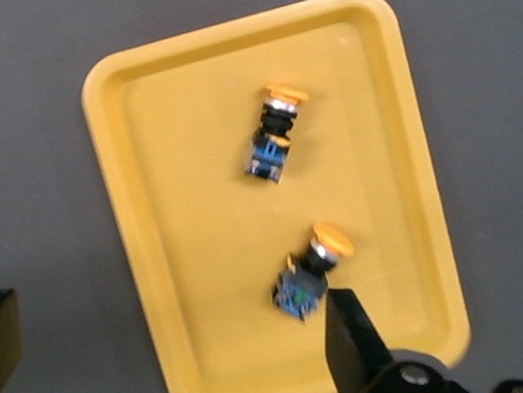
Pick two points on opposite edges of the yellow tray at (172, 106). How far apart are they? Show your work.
Real size ≈ 26.9 cm
Edge pixels: (127, 251), (431, 168)
Size in pixels = √((431 - 127)² + (251 - 168)²) = 315 px
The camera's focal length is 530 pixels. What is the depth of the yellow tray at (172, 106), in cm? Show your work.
Depth = focal length · real size / size in pixels = 530 · 26.9 / 315 = 45.3 cm
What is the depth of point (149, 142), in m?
0.47
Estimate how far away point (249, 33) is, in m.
0.43
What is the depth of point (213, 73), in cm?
46.0
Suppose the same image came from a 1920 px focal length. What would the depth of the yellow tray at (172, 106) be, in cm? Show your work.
Depth = focal length · real size / size in pixels = 1920 · 26.9 / 315 = 164.0 cm
